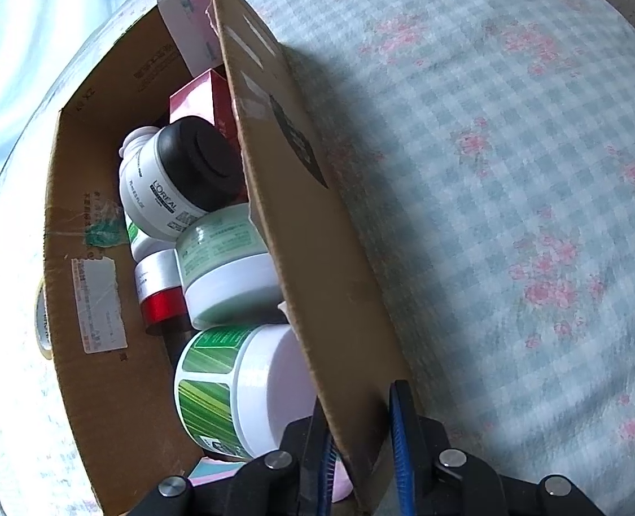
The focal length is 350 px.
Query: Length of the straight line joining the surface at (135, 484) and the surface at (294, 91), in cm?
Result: 30.3 cm
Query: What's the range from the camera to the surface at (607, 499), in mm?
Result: 120 mm
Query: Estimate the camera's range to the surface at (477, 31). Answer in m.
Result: 0.215 m
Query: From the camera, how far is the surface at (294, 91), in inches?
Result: 9.6 in
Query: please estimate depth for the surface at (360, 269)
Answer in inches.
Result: 7.4 in
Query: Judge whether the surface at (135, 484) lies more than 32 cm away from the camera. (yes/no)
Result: no
